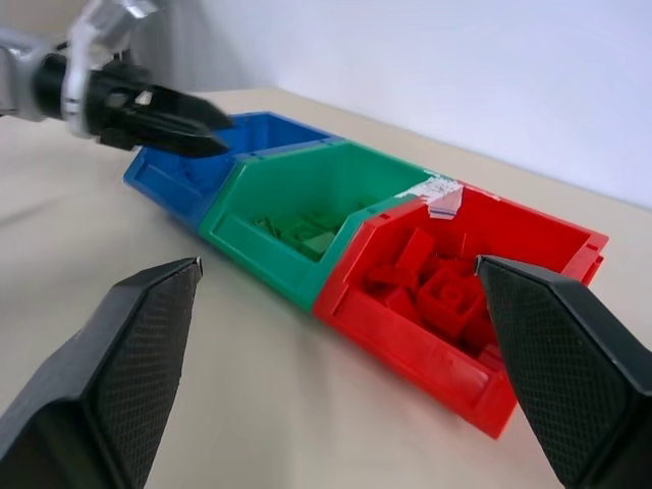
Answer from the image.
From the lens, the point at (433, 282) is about 0.27 meters away.
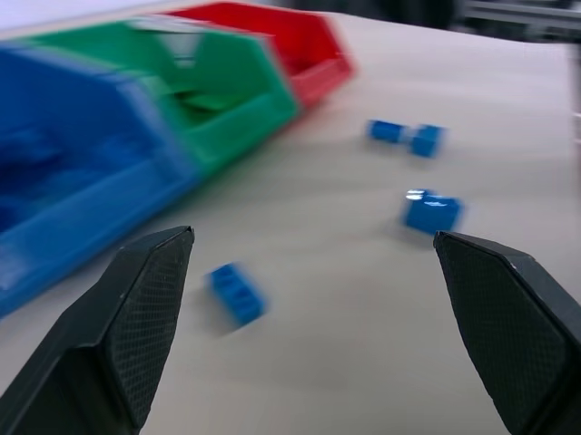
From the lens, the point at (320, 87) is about 0.34 meters away.
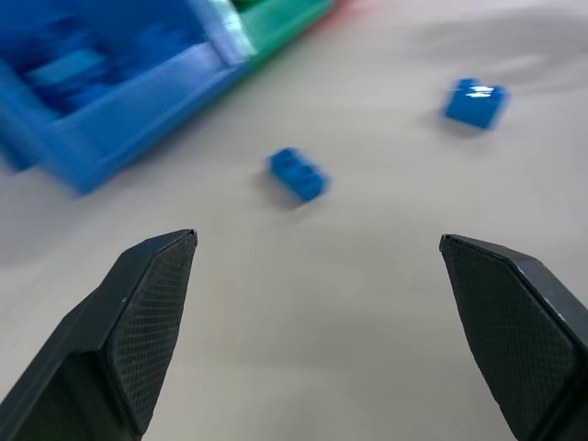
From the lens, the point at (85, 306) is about 0.06 meters away.
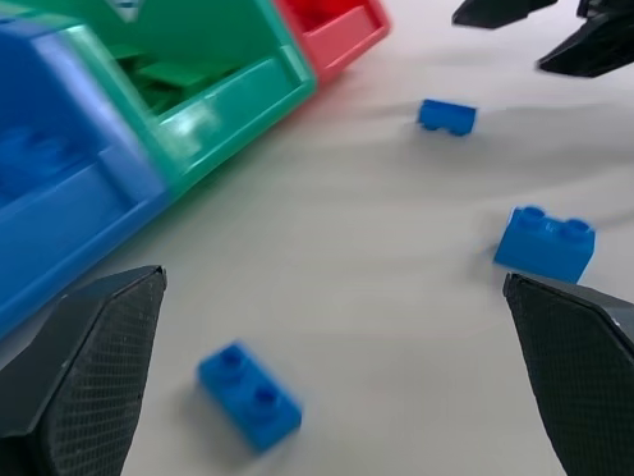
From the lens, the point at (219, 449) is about 0.14 meters away.
